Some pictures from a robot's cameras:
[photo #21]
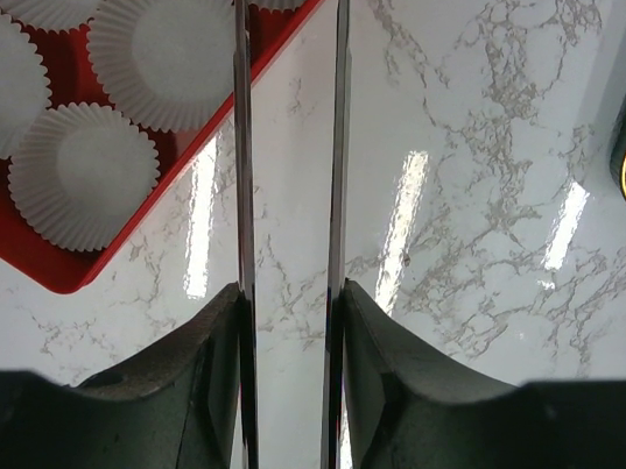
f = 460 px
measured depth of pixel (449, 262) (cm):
28.8
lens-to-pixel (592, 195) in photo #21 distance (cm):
27.7
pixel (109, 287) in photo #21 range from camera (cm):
28.3
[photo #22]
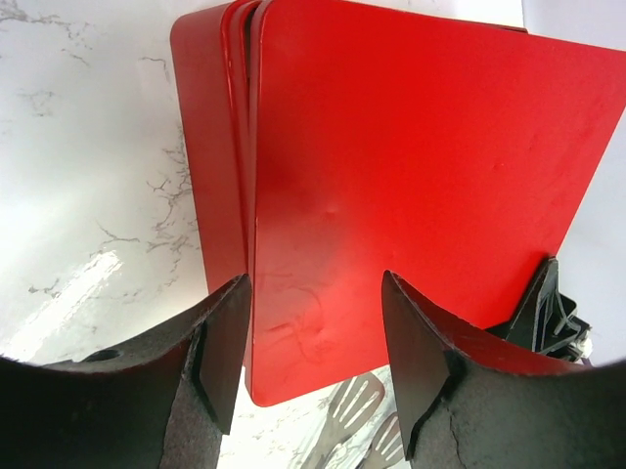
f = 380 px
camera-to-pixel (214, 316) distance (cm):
10.1
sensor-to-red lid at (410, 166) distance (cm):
17.8
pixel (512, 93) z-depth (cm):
18.8
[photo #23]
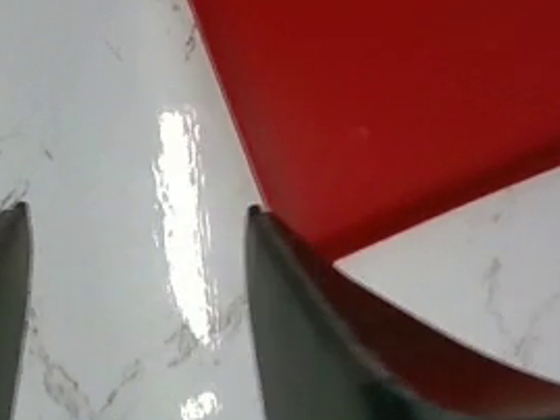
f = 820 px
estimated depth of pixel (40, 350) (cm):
29.6
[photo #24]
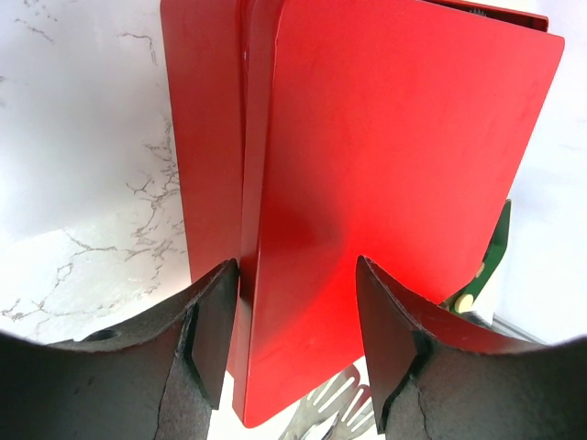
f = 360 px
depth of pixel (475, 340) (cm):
6.8
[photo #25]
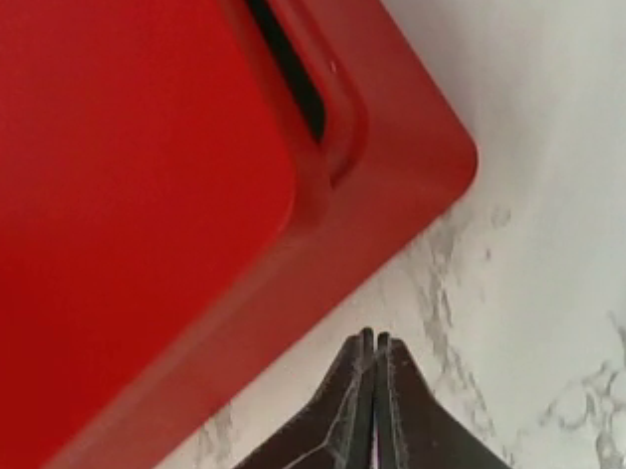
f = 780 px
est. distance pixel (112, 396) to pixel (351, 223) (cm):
8.4
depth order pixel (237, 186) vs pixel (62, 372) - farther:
pixel (62, 372)
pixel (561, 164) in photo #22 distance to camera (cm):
24.0
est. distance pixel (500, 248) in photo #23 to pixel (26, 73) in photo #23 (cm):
19.0
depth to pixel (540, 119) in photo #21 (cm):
25.9
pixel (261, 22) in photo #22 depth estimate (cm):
11.9
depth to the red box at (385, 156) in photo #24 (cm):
15.3
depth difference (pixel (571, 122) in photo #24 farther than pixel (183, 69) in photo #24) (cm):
29.2
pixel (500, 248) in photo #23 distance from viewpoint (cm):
33.0
